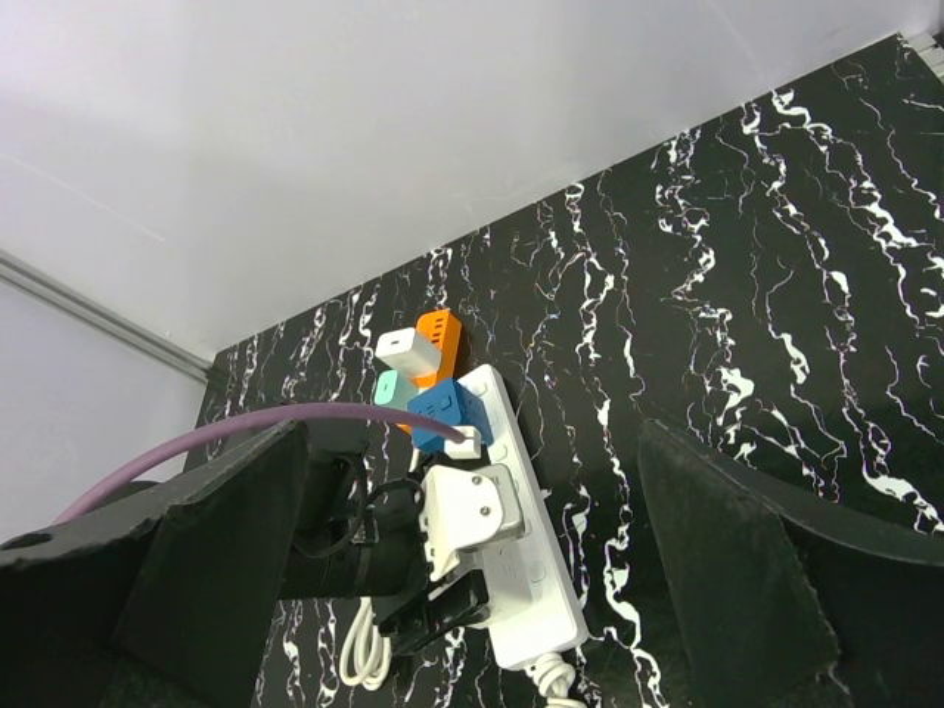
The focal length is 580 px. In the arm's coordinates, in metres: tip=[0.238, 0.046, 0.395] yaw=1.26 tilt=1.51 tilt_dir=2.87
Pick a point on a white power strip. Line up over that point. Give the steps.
White power strip: pixel (536, 627)
Where the gripper would land: (761, 650)
Error right in the image: about -0.165 m
Error up in the image: about 0.030 m
Image right, in the arm's axes = (cos(yaw), sin(yaw)) = (cos(1.26), sin(1.26)) = (0.306, 0.952)
Image up, in the arm's axes = (-sin(yaw), cos(yaw)) = (-0.952, 0.306)
Move = error right * image right + error up * image up = -0.165 * (0.306, 0.952) + 0.030 * (-0.952, 0.306) = (-0.079, -0.148) m
Target = tip + move = (0.238, 0.046) + (-0.079, -0.148) = (0.159, -0.102) m
Length of the move = sqrt((-0.079)^2 + (-0.148)^2) = 0.168 m
Lined up already (within 0.02 m)? 0.168 >= 0.02, so no
